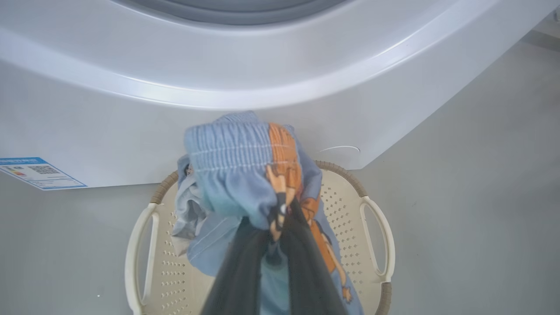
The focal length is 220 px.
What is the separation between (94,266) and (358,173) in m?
0.49

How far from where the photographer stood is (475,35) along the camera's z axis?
194 millimetres

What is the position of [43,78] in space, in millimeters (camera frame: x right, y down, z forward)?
(-177, -56, 150)

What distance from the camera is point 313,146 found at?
0.34 meters

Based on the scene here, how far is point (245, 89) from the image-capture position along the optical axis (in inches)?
8.81

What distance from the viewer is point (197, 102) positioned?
21.5 cm

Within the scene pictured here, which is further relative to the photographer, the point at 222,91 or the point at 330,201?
the point at 330,201

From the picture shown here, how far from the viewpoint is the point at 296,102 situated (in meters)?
0.24

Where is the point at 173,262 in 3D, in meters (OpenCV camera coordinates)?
(-0.143, 0.147, 0.285)

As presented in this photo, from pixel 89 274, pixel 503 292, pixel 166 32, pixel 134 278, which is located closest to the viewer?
pixel 166 32

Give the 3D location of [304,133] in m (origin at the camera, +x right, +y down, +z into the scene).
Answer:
(0.035, -0.028, 0.299)

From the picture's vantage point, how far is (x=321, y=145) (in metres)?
0.34

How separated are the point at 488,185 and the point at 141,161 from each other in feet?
2.52

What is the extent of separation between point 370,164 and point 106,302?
52.7 cm

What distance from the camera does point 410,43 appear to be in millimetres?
199

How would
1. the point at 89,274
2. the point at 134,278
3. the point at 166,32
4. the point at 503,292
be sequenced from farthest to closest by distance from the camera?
the point at 503,292 → the point at 89,274 → the point at 134,278 → the point at 166,32

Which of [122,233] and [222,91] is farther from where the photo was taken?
[122,233]

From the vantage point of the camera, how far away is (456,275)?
402 mm

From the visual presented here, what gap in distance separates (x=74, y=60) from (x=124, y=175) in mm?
210

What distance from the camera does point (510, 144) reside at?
62.6 centimetres

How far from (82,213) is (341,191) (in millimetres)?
417

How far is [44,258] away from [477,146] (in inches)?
38.20

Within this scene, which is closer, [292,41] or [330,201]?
[292,41]
